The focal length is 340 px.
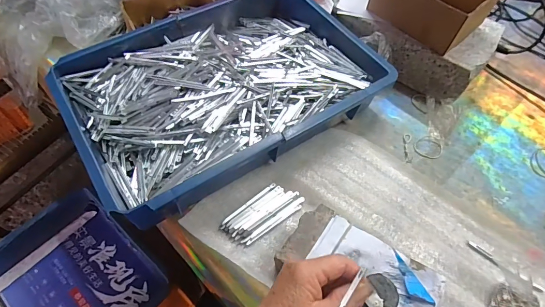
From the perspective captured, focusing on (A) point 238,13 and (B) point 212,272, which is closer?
(B) point 212,272

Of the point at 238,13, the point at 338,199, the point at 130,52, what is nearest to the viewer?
the point at 338,199

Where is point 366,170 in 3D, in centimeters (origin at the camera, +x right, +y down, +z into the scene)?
(12.9, 2.3, 47.7)

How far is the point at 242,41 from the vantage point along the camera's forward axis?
54.3 centimetres

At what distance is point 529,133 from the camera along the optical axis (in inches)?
21.46

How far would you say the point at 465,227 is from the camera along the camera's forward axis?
17.87 inches

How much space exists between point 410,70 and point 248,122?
28.4 centimetres

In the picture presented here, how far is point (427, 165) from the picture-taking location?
1.651 feet

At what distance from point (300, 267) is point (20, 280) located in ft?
1.955

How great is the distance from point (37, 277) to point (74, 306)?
0.091m

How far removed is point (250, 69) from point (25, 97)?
1.388ft

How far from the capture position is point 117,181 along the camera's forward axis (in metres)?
0.410

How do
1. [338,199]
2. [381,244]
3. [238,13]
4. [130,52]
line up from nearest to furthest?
[381,244] → [338,199] → [130,52] → [238,13]

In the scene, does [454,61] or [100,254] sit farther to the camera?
[100,254]

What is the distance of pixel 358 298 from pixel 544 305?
0.270 m

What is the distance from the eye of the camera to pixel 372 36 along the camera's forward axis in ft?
1.775

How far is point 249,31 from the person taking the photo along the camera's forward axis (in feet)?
1.878

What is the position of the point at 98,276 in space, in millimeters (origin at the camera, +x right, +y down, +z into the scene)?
(-332, 234, 623)

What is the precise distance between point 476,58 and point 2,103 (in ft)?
3.748

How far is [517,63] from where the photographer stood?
24.60 inches

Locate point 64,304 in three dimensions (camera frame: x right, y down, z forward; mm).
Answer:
(-379, 275, 594)

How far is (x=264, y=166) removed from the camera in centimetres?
47.9
